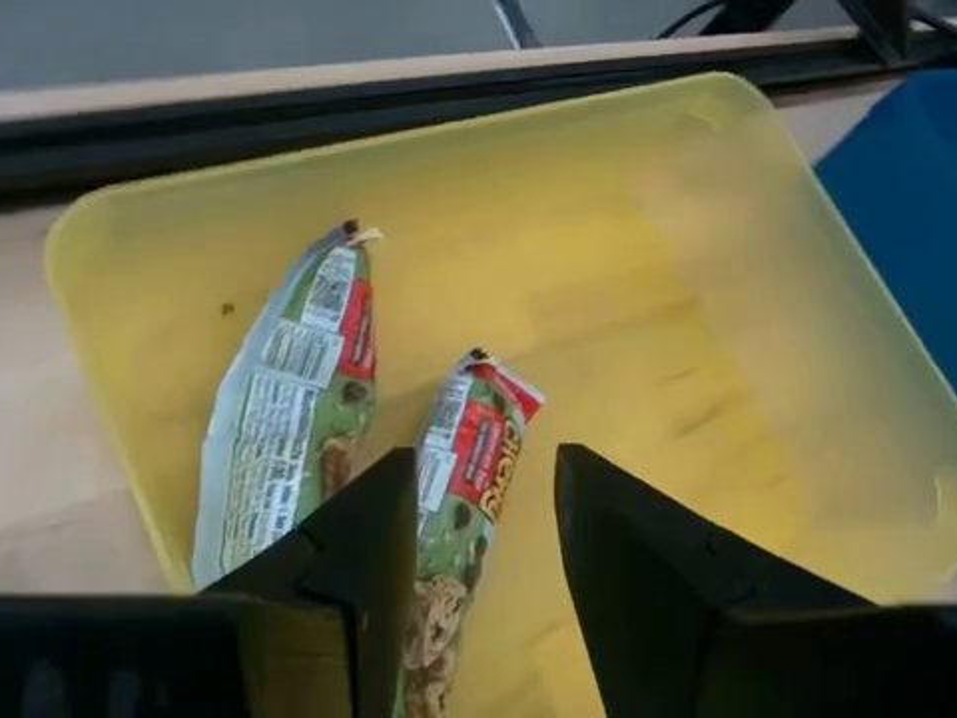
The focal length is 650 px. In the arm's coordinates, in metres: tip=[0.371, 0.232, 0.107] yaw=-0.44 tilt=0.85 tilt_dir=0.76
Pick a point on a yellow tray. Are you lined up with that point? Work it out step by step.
Yellow tray: pixel (748, 342)
Where the gripper would land if lowered straight down: (334, 562)
Gap right in the picture: about 0.178 m
Gap up in the picture: about 0.100 m
Picture right, in the arm's axes = (cos(yaw), sin(yaw)) = (cos(-0.44), sin(-0.44)) = (0.905, -0.426)
Picture up, in the arm's axes = (-sin(yaw), cos(yaw)) = (0.426, 0.905)
Move = gap right * picture right + gap up * picture up = 0.178 * (0.905, -0.426) + 0.100 * (0.426, 0.905) = (0.204, 0.015) m
New position = tip + move = (0.371, 0.232) + (0.204, 0.015) = (0.575, 0.247) m
Length of the move = sqrt(0.204^2 + 0.015^2) = 0.205 m
Lined up (within 0.02 m)? 0.205 >= 0.02, so no
